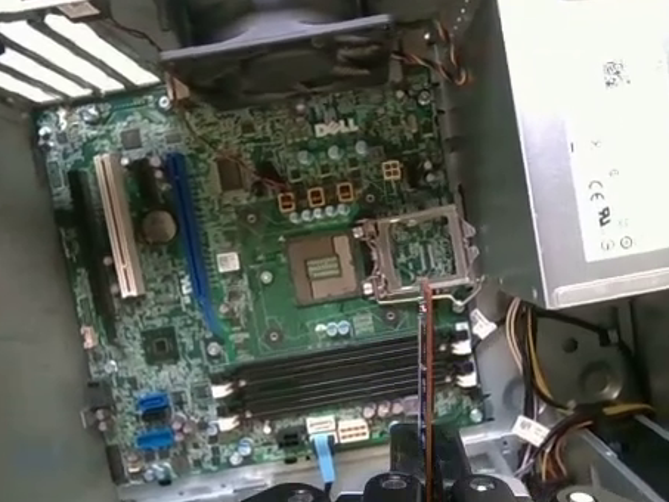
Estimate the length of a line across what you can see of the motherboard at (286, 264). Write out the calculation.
Actual size ≈ 24.7 cm
Edge pixels: (75, 300), (469, 234)
Size in pixels = sqrt((469 - 75)^2 + (300 - 234)^2) = 399 px
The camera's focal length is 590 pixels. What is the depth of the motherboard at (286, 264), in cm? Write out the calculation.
Distance = focal length * actual size / size in pixels = 590 * 24.7 / 399 = 36.5 cm
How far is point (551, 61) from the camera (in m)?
0.22
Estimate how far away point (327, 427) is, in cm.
36.8
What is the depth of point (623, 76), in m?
0.22
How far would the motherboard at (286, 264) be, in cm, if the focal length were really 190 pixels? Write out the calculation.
Distance = focal length * actual size / size in pixels = 190 * 24.7 / 399 = 11.8 cm
